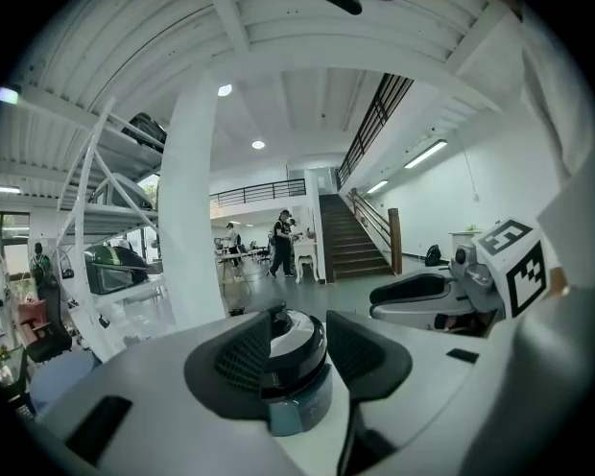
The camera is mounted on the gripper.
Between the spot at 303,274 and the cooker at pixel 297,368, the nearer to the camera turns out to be the cooker at pixel 297,368.
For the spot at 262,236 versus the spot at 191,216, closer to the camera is the spot at 191,216.
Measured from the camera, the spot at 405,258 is 11.2 feet away.
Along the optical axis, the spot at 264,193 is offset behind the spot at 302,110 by 6.1 feet.
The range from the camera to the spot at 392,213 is 8.1 feet.
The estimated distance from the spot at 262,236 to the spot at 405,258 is 18.2 feet.
